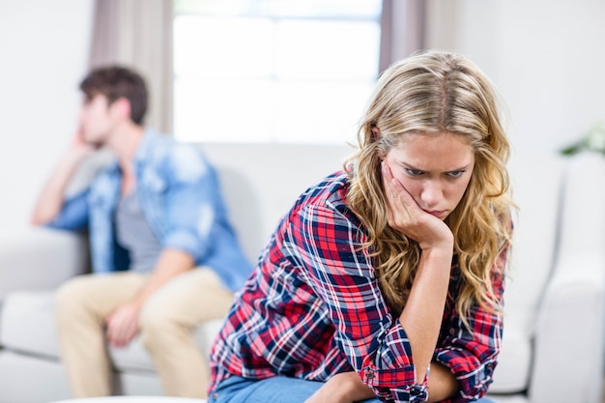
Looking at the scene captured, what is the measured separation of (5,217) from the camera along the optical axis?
3.89 metres

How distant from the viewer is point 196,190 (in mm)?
2203

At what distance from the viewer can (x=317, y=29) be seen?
168 inches

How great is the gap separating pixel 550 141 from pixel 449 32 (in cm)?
75

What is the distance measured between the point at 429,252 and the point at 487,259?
0.14 metres

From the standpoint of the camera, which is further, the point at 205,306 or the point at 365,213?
the point at 205,306

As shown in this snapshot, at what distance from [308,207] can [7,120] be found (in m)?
3.21

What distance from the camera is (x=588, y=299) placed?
5.84 feet

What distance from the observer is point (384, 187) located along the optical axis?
107 cm

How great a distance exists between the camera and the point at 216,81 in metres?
4.19

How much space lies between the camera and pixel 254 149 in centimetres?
243

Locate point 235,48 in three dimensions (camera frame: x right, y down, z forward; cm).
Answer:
(-37, -84, 419)

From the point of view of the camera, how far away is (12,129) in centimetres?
386

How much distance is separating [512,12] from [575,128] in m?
0.67

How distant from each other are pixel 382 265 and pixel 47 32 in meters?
3.22

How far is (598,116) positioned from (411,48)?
38.8 inches

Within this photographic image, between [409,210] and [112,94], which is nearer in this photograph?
[409,210]

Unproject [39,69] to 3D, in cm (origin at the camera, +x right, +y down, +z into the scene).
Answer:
(-133, -67, 384)

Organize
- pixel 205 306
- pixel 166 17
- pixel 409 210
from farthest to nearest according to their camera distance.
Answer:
pixel 166 17 > pixel 205 306 > pixel 409 210

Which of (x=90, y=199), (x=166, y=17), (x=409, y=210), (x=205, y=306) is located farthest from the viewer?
(x=166, y=17)

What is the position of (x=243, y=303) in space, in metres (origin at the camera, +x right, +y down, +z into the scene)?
(-0.10, 0.16, 1.22)

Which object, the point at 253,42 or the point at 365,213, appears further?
the point at 253,42

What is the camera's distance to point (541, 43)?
3.82 m
